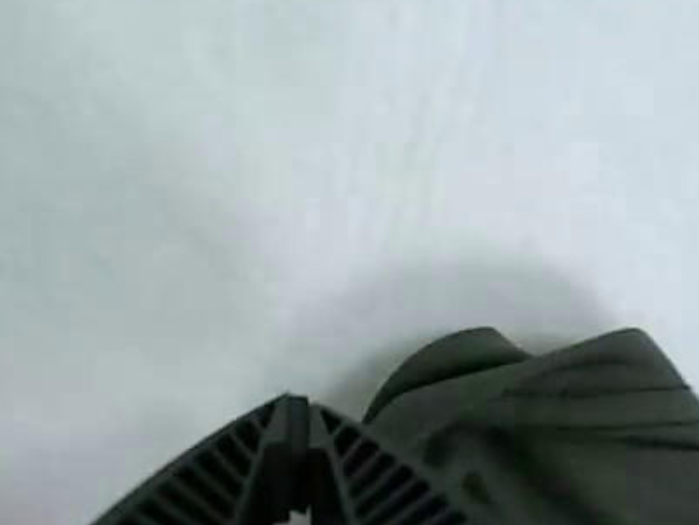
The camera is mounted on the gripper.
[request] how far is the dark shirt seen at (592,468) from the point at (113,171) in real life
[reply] 11 cm
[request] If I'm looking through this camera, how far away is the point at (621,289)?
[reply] 15 cm
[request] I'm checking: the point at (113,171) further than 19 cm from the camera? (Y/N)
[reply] N
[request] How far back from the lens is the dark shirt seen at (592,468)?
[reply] 15 cm
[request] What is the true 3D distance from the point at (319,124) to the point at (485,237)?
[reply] 4 cm
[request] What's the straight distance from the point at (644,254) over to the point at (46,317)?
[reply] 12 cm
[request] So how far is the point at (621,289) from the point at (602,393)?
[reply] 2 cm
